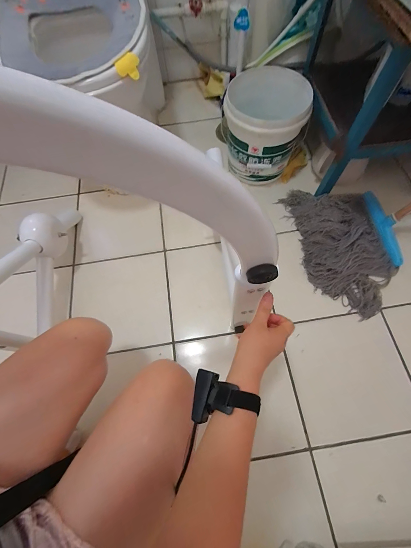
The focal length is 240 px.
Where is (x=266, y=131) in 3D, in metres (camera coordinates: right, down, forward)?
(0.172, -0.400, 0.687)

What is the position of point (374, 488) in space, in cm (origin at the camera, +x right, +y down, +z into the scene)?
(39.5, 50.0, 54.1)

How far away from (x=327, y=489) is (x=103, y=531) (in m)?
0.507

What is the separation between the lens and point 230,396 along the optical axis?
0.304 m

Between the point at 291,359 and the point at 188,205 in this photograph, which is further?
the point at 291,359

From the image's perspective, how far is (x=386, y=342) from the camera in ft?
2.160

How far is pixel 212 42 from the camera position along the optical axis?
106.8 centimetres

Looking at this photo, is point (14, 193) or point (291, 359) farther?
point (14, 193)

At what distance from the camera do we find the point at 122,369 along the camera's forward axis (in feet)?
2.190

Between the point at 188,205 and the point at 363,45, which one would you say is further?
the point at 363,45

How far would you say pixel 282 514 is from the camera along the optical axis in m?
0.518

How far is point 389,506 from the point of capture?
522mm

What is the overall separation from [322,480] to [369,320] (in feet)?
1.395

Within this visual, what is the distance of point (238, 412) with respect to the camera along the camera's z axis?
291 millimetres

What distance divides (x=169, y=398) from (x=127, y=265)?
1.716 feet

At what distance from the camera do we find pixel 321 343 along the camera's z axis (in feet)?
2.200

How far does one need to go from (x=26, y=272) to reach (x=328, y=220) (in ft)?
3.286

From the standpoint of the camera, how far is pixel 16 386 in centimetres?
35.4

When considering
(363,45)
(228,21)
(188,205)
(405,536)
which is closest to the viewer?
(188,205)

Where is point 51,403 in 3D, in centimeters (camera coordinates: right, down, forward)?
(-23.0, 19.5, 36.0)

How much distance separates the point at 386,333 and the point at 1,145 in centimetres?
85.7

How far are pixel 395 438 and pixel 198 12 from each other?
1454mm

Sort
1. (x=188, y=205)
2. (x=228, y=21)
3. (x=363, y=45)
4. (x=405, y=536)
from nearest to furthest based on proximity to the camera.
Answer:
(x=188, y=205), (x=405, y=536), (x=363, y=45), (x=228, y=21)
